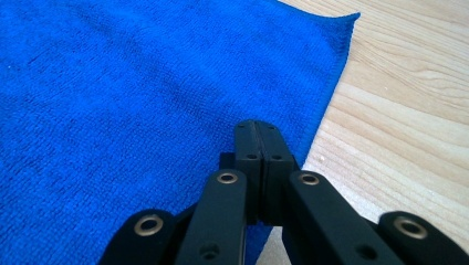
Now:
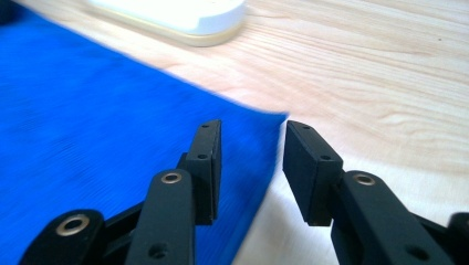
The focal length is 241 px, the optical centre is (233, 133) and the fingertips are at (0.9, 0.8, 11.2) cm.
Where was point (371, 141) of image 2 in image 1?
[404, 90]
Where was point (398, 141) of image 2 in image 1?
[430, 94]
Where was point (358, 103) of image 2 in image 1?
[395, 56]
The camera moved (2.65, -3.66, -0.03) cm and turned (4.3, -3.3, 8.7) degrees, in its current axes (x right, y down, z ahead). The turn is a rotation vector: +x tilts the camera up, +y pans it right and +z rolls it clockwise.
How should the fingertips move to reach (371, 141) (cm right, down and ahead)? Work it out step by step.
In image 1: (404, 90)
Lens distortion: small
With the camera's turn undone = (404, 90) rotated by (-4.3, 3.3, -8.7) degrees = (415, 80)
Shift in y = 80 - 141 = -61 px
Pixels from centre = 80 - 133 = -53 px
Depth = (focal length * move down - pixels from centre * move ahead) / shift = (241 * (-3.66) - (-53) * (-0.03)) / (-61) = (-882.06 - 1.59) / (-61) = -883.65 / (-61) = 14.5 cm
Right of the camera = (x - centre x) * depth / focal length = (371 - 233) * 14.5 / 241 = 8.3 cm
Down from the camera = (y - centre y) * depth / focal length = (141 - 133) * 14.5 / 241 = 0.5 cm
From the fingertips = (right, down, depth) - fingertips = (8.3, 0.5, 14.5) - (0.9, 0.8, 11.2) = (7.4, -0.3, 3.3) cm
Is that point where the fingertips would close? no
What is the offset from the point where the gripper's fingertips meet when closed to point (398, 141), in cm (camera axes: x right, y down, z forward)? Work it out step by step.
In image 1: (430, 94)
Lens distortion: small
With the camera's turn undone = (430, 94) rotated by (-4.3, 3.3, -8.7) degrees = (444, 80)
Shift in y = 80 - 141 = -61 px
Pixels from centre = 80 - 133 = -53 px
Depth = (focal length * move down - pixels from centre * move ahead) / shift = (241 * (-3.66) - (-53) * (-0.03)) / (-61) = (-882.06 - 1.59) / (-61) = -883.65 / (-61) = 14.5 cm
Right of the camera: about 10.1 cm
Down from the camera: about 0.5 cm
From the fingertips = (right, down, depth) - fingertips = (10.1, 0.5, 14.5) - (0.9, 0.8, 11.2) = (9.2, -0.3, 3.3) cm
Is that point where the fingertips would close? no
